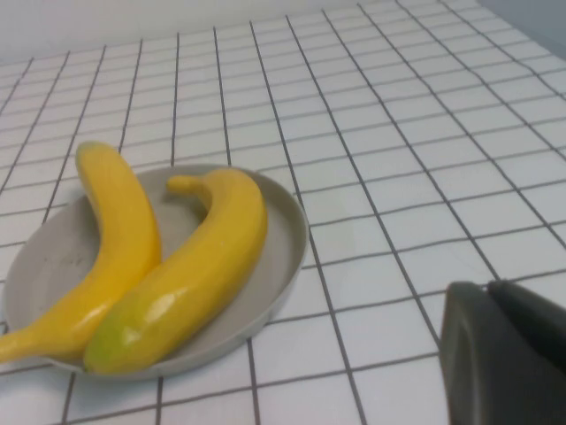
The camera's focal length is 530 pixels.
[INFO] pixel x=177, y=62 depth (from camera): 25.0 inches
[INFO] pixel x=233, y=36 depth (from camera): 26.7 inches
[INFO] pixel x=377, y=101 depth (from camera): 19.6 inches
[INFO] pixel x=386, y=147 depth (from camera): 17.2 inches
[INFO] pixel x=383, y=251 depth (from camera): 13.4 inches
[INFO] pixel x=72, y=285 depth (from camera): 13.8 inches
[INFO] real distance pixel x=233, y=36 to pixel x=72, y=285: 17.2 inches
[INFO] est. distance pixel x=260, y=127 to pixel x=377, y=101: 4.4 inches
